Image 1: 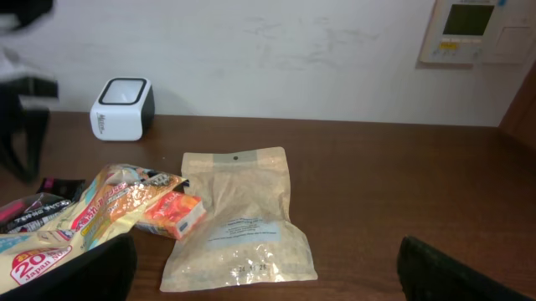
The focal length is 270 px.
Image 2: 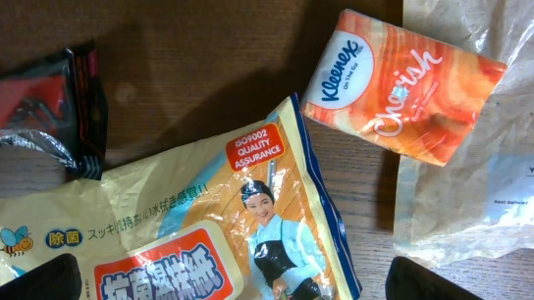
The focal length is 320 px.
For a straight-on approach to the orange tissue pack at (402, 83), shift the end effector 7.9 cm to the right and 4.1 cm up.
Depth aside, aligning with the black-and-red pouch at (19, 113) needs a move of 12.1 cm to the left and 1.9 cm up.
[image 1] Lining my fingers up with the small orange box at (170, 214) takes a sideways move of 10.5 cm to the left.
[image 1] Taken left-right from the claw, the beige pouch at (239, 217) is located 2.9 cm to the left.
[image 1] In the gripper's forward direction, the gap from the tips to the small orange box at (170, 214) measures 16.8 cm.
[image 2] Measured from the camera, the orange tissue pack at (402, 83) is 14.6 cm away.
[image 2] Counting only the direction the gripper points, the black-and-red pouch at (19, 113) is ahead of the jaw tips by 10.0 cm.
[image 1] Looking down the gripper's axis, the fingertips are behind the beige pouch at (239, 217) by 16.3 cm.
